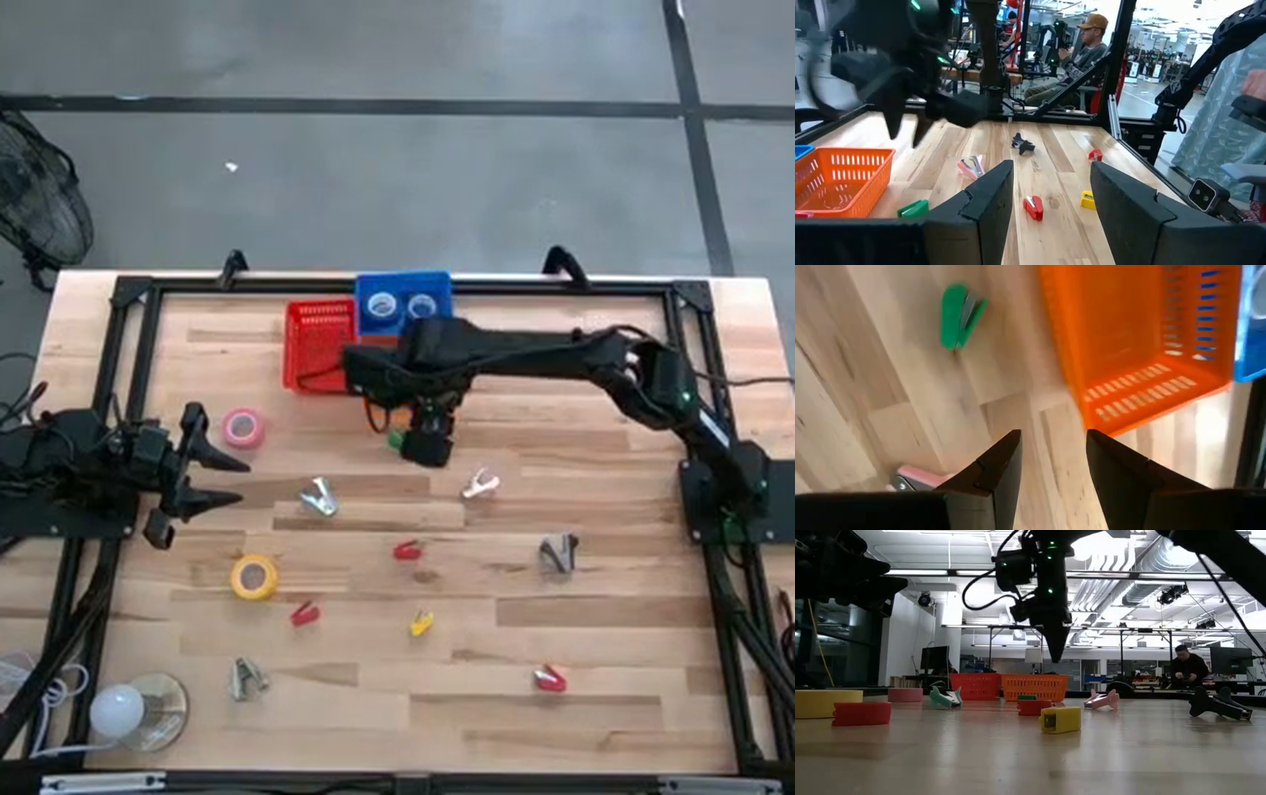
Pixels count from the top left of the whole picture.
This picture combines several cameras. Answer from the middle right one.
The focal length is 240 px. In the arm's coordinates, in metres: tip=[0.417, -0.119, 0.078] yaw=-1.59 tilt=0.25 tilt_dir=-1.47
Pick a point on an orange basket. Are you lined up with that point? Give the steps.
Orange basket: at (1141, 345)
Spot straight below the gripper: (1022, 388)
Gap right in the picture ≈ 0.099 m
Gap up in the picture ≈ 0.030 m
Picture right, in the arm's axes = (cos(yaw), sin(yaw)) = (cos(-1.59), sin(-1.59)) = (-0.019, -1.000)
Picture up, in the arm's axes = (-sin(yaw), cos(yaw)) = (1.000, -0.019)
Move = gap right × picture right + gap up × picture up = 0.099 × (-0.019, -1.000) + 0.030 × (1.000, -0.019) = (0.028, -0.100) m
Goal = tip + move = (0.417, -0.119) + (0.028, -0.100) = (0.445, -0.219) m
Distance to move = √(0.028² + (-0.100)²) = 0.104 m
Lined up (within 0.02 m)? 0.104 ≥ 0.02, so no
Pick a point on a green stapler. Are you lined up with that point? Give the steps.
Green stapler: at (960, 315)
Spot straight below the gripper: (1022, 388)
Gap right in the picture ≈ -0.041 m
Gap up in the picture ≈ 0.052 m
Picture right, in the arm's axes = (cos(yaw), sin(yaw)) = (cos(-1.59), sin(-1.59)) = (-0.019, -1.000)
Picture up, in the arm's axes = (-sin(yaw), cos(yaw)) = (1.000, -0.019)
Move = gap right × picture right + gap up × picture up = -0.041 × (-0.019, -1.000) + 0.052 × (1.000, -0.019) = (0.053, 0.040) m
Goal = tip + move = (0.417, -0.119) + (0.053, 0.040) = (0.470, -0.079) m
Distance to move = √(0.053² + 0.040²) = 0.066 m
Lined up (within 0.02 m)? 0.066 ≥ 0.02, so no
